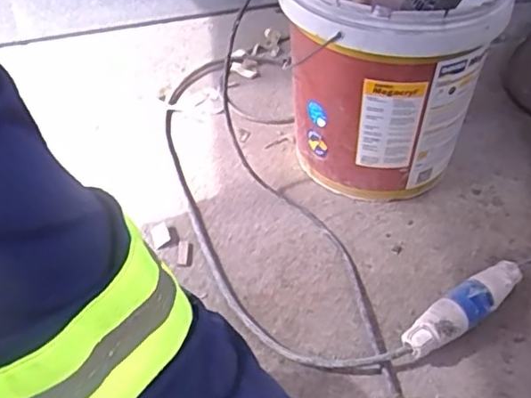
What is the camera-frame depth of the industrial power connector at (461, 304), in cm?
73.6
